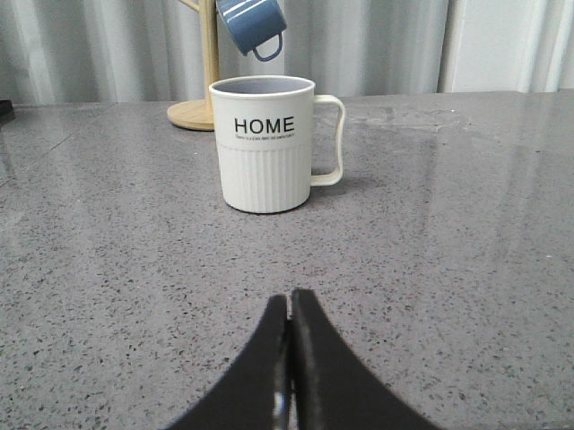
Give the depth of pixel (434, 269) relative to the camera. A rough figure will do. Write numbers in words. twenty-nine centimetres
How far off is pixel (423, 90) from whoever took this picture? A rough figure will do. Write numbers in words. seventy-eight centimetres
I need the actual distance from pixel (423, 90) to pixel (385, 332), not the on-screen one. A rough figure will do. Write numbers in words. sixty-four centimetres
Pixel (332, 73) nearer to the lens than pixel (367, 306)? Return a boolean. false
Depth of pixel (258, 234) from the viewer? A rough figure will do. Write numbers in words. thirty-three centimetres
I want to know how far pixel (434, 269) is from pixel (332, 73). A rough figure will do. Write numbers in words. fifty-eight centimetres
